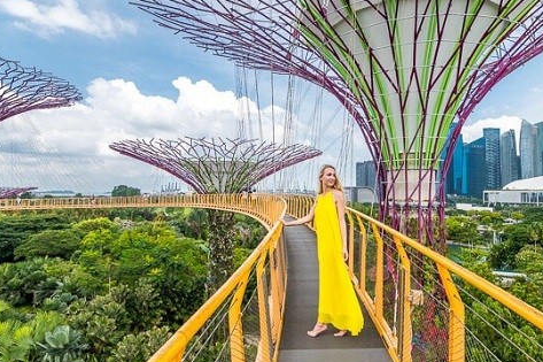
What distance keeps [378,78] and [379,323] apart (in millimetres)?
6081

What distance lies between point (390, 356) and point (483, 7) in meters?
7.94

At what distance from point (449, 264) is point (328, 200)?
1831 mm

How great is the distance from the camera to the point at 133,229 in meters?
39.6

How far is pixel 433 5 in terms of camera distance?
8.72 meters

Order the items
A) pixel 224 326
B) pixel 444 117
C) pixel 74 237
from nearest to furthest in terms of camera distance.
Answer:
pixel 224 326 < pixel 444 117 < pixel 74 237

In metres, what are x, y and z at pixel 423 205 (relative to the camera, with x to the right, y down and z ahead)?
(2.95, 0.47, 8.73)

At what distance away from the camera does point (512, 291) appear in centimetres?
1572

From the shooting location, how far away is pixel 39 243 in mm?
35069

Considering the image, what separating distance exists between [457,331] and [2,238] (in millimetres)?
42880

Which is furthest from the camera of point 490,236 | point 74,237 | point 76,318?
point 490,236

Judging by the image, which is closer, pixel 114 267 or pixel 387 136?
pixel 387 136

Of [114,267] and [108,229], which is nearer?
[114,267]

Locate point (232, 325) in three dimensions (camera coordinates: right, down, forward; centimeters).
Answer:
(-19, 72, 231)

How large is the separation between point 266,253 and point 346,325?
114cm

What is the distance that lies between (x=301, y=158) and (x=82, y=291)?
58.9ft

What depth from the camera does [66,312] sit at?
18063 mm

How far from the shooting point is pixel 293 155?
111 feet

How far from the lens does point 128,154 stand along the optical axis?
3363cm

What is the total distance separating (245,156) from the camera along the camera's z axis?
31.1 m

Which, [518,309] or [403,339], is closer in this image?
[518,309]

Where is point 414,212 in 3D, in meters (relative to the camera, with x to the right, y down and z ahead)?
(2.80, 0.60, 8.79)

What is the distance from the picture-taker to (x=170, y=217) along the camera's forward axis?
56.5 meters
